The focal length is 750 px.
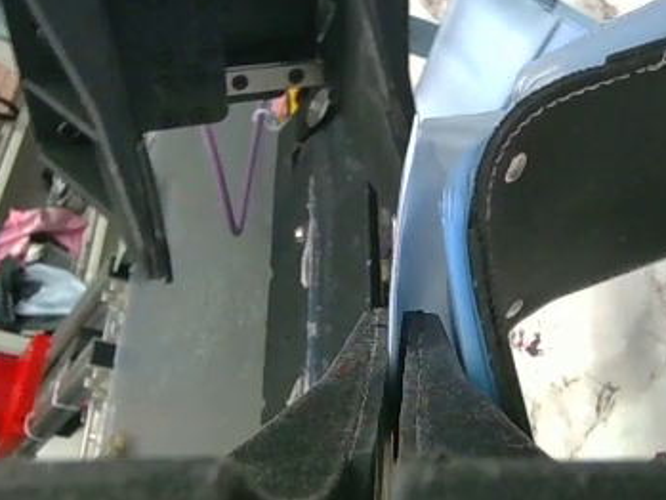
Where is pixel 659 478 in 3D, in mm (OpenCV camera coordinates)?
(14, 10, 32)

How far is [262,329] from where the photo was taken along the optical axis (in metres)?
0.551

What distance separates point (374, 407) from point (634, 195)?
0.085 meters

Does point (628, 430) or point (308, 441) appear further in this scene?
point (628, 430)

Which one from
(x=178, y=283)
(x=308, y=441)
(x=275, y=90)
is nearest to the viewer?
(x=308, y=441)

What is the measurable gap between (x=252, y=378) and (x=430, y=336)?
0.424m

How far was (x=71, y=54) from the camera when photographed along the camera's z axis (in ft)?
0.637

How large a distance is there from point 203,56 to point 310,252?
0.907 feet

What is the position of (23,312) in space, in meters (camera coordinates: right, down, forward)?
(-0.818, 0.165, 2.128)

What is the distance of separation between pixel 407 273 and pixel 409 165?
19mm

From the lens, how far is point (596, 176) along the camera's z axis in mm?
143

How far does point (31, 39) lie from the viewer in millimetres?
220

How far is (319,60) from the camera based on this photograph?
26.2 cm

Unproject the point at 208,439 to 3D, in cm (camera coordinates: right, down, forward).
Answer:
(-9.0, 14.1, 57.5)

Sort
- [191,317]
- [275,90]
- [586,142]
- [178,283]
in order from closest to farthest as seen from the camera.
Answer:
[586,142], [275,90], [191,317], [178,283]

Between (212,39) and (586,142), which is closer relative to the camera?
(586,142)

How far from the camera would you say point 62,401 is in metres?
0.979

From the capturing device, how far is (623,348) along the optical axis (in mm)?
261

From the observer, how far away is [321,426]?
0.091 metres

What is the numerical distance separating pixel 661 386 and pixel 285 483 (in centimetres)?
20.7

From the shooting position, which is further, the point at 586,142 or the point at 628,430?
the point at 628,430

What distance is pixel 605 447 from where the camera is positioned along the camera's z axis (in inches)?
10.05

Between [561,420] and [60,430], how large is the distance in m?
0.916
